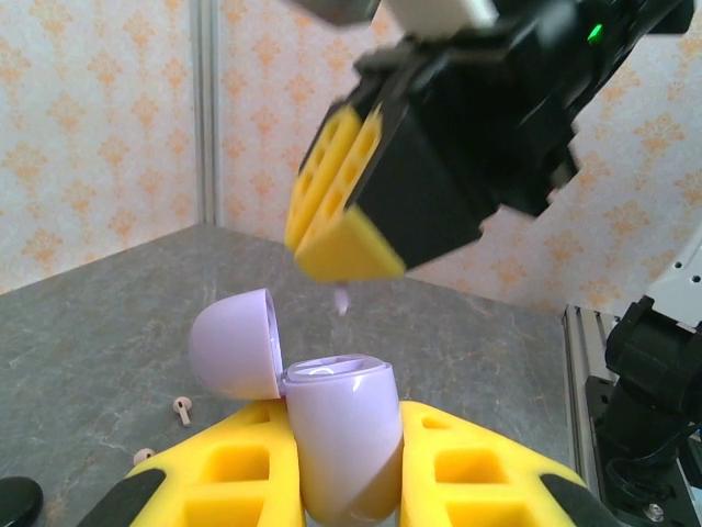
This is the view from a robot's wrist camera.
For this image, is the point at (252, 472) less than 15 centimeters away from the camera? Yep.
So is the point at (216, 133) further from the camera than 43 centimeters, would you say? Yep.
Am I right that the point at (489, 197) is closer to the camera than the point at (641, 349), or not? Yep.
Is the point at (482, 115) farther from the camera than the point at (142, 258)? Nope.
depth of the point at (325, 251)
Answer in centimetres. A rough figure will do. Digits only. 16
